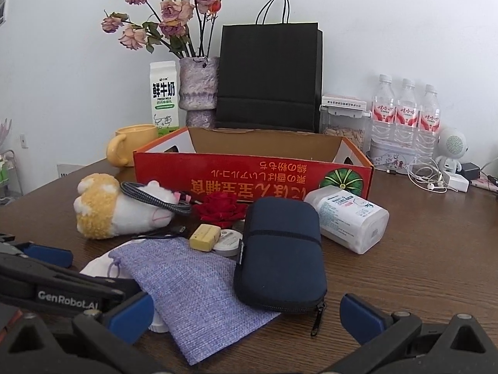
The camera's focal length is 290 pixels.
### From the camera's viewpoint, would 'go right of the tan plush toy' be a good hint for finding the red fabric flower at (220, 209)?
yes

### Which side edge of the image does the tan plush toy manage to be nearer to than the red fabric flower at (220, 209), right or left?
left

